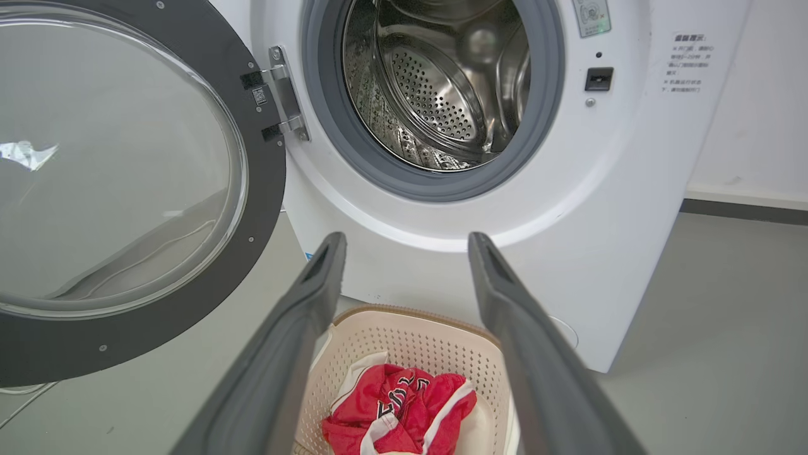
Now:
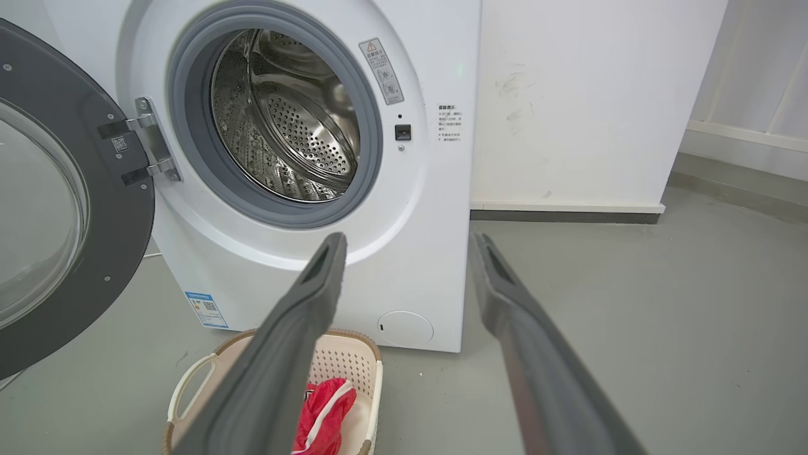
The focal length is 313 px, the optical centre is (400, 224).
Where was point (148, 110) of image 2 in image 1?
[280, 60]
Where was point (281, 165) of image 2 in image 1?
[401, 129]
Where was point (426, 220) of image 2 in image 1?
[608, 205]
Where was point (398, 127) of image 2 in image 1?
[592, 72]
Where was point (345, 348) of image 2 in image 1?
[468, 344]
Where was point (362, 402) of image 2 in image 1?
[480, 406]
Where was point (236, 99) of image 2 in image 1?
[361, 54]
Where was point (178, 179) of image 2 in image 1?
[306, 139]
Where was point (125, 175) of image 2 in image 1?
[264, 130]
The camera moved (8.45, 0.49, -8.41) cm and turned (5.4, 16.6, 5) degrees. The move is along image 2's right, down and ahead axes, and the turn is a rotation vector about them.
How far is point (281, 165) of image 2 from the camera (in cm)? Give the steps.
In image 1: (401, 129)
Lens distortion: small
Without the rotation = (401, 129) rotated by (-5.4, -16.6, -5) degrees = (302, 161)
Parallax in x = 302 − 281 = 21 px
Pixels from centre = 302 − 400 = -98 px
Depth = (focal length × move right − pixels from centre × move ahead) / parallax = (313 × 8.45 − (-98) × (-8.41)) / 21 = (2644.85 − 824.18) / 21 = 1820.67 / 21 = 86.7 cm
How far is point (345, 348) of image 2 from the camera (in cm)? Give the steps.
In image 1: (468, 344)
Lens distortion: small
Without the rotation = (468, 344) rotated by (-5.4, -16.6, -5) degrees = (389, 373)
Parallax in x = 389 − 345 = 44 px
Pixels from centre = 389 − 400 = -11 px
Depth = (focal length × move right − pixels from centre × move ahead) / parallax = (313 × 8.45 − (-11) × (-8.41)) / 44 = (2644.85 − 92.51) / 44 = 2552.34 / 44 = 58.0 cm
